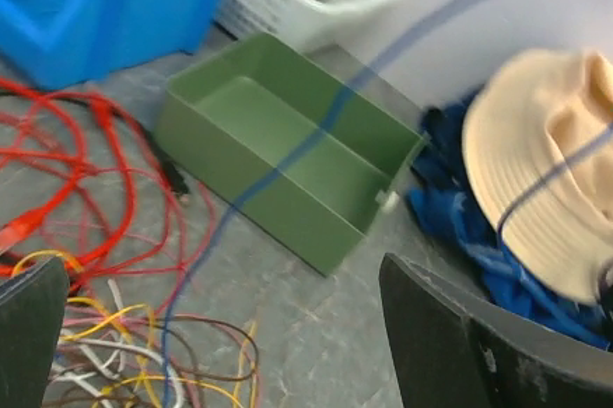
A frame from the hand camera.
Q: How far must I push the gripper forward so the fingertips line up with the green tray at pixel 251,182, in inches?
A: Roughly 8.1 inches.
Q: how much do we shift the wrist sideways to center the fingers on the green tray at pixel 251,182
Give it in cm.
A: Right 1.9 centimeters.
